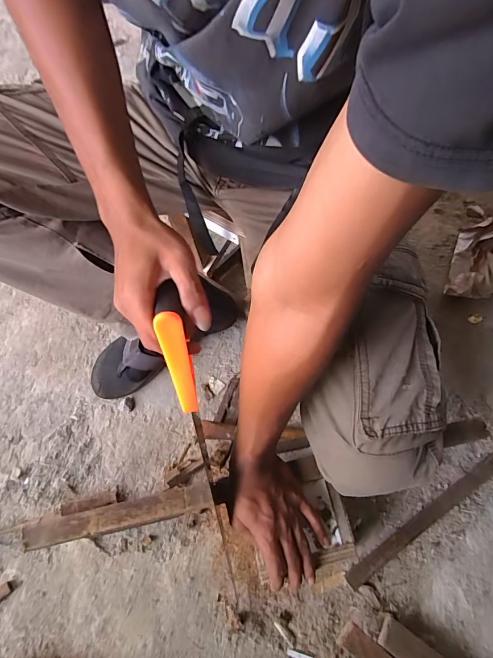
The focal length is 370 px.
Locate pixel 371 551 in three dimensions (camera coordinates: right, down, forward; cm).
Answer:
(18.0, 32.1, 50.1)

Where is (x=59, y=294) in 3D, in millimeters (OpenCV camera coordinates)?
(-263, -45, 536)

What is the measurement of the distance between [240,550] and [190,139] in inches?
21.28

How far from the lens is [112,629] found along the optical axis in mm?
472

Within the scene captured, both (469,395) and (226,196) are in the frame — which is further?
(469,395)

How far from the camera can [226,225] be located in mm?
578

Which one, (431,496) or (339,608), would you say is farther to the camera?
(431,496)

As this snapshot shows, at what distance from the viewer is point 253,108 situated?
10.85 inches

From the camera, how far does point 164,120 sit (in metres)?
0.470

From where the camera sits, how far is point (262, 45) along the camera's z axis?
0.209 meters

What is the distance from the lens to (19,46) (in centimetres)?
133.3

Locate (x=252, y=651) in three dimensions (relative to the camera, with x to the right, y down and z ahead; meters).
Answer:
(0.009, 0.421, 0.449)

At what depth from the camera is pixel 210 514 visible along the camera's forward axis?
0.547 metres

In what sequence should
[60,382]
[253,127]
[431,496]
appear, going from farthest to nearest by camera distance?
[60,382] → [431,496] → [253,127]

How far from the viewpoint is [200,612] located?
0.477 m

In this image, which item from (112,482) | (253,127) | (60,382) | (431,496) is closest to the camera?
(253,127)

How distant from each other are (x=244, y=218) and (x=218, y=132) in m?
0.101

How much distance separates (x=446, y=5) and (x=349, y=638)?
1.872 feet

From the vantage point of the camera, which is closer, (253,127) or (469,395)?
(253,127)

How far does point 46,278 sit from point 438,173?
1.652 ft

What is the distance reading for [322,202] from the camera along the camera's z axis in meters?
0.201

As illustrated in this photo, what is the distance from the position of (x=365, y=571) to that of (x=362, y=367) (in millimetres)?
316

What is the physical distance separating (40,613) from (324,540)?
411 millimetres
